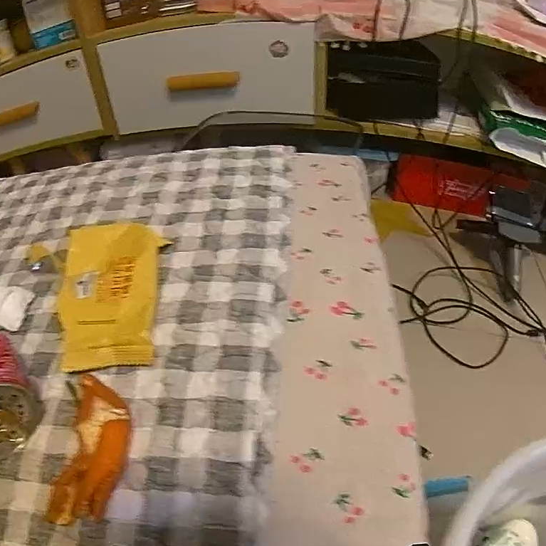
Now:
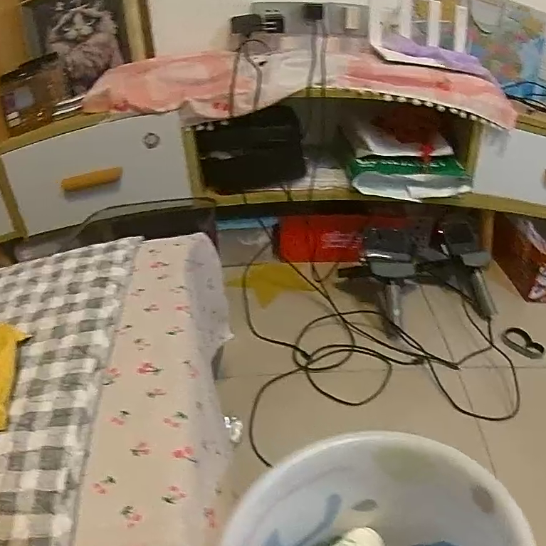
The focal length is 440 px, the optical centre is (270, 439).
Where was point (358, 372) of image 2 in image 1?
[475, 333]
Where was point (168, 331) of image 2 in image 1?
[361, 266]
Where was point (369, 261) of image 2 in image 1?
[495, 219]
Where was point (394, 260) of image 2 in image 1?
[519, 223]
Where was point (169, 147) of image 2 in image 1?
[297, 59]
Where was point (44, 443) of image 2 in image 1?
[213, 392]
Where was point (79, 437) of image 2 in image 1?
[266, 389]
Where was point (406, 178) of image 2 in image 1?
[542, 143]
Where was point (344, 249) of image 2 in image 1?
[462, 200]
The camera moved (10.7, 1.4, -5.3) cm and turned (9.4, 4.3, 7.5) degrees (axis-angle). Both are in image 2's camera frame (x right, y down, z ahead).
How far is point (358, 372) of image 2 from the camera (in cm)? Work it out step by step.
Same point in image 1: (475, 333)
Lens distortion: too large to triangulate
Depth by eye: about 71.4 cm
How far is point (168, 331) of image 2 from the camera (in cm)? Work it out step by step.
Same point in image 1: (361, 266)
Lens distortion: too large to triangulate
Depth by eye: about 33.7 cm
